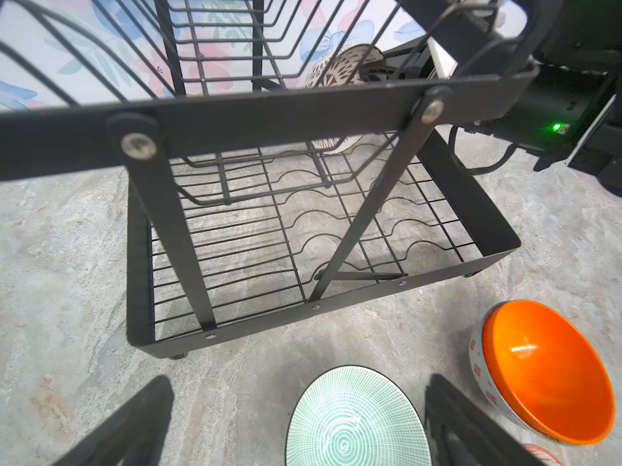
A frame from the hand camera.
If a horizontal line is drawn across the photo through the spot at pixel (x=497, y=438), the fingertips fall above it.
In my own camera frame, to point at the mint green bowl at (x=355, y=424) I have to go down.
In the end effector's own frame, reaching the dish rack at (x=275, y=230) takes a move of 28 millimeters left, 57 millimeters down and 251 millimeters forward.
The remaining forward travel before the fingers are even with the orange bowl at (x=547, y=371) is 119 millimeters.
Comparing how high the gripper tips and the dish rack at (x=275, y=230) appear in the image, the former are lower.
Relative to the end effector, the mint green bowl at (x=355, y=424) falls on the right.
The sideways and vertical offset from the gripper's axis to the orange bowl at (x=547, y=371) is 259 millimeters right and 147 millimeters down.
